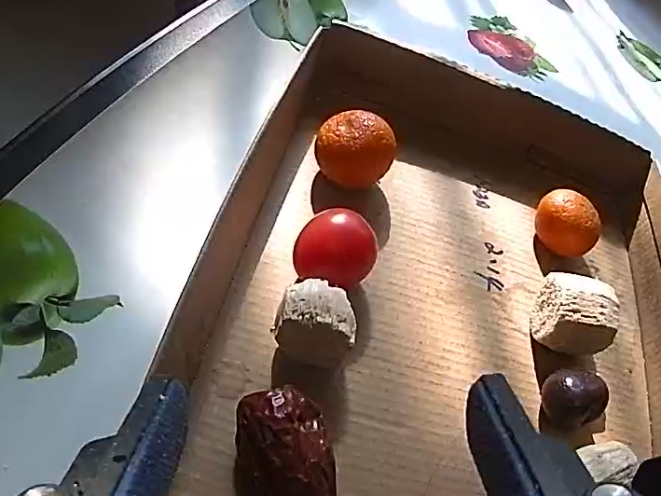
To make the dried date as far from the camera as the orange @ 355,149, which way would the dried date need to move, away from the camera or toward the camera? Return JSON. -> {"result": "away from the camera"}
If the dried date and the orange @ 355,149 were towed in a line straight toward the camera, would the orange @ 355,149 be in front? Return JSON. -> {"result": "no"}
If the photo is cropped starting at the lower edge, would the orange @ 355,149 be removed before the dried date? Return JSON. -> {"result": "no"}
